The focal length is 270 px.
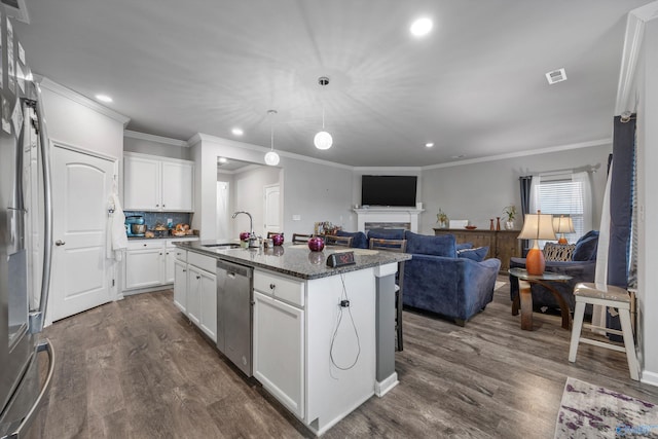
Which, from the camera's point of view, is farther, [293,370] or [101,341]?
[101,341]

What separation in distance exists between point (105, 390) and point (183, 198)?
3543mm

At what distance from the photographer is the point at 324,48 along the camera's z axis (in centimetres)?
236

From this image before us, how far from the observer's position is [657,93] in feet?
6.50

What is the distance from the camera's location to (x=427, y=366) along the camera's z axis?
2.23 meters

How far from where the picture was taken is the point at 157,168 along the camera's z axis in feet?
15.2

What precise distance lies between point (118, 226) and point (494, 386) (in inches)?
181

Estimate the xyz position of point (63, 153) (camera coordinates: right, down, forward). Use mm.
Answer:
(-3132, -775, 3240)

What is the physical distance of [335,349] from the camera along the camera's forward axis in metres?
1.61

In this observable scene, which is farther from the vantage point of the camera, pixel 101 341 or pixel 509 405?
pixel 101 341

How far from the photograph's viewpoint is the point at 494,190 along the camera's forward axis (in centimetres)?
632

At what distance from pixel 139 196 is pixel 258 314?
152 inches

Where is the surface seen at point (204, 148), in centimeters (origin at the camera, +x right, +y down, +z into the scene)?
(-217, -123, 479)

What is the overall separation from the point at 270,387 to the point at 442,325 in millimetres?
2139

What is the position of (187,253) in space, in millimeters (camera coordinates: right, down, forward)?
(-1505, 361, 2928)

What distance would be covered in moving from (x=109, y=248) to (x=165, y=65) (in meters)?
2.61

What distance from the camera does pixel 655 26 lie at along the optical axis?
201cm

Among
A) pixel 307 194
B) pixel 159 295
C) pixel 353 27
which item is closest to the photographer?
pixel 353 27

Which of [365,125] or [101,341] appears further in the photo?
[365,125]

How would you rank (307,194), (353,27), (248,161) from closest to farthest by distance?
(353,27), (248,161), (307,194)

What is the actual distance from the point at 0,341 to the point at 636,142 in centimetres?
392

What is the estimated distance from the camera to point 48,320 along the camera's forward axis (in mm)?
3037

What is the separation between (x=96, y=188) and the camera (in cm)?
363
